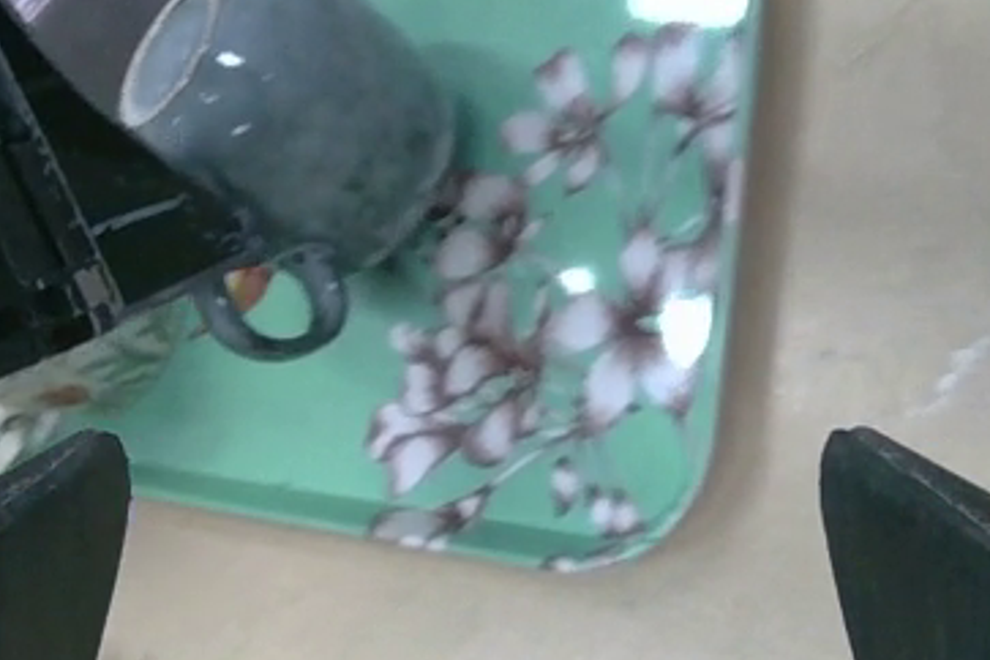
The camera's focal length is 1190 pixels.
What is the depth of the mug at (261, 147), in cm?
38.3
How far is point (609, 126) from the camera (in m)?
0.389
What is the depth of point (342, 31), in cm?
36.4
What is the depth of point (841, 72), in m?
0.352
